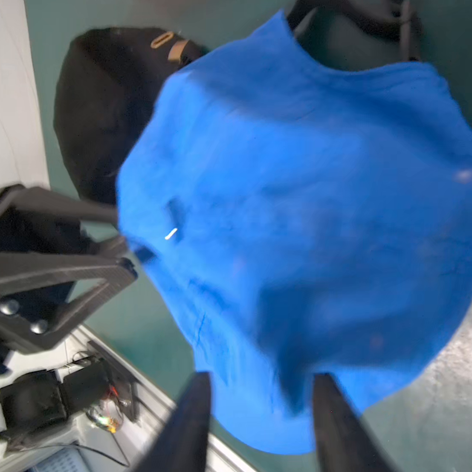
Input: Can you tell me the distance from the gripper's fingers to the black cap at (103, 109) (metres)?
Output: roughly 0.261 m
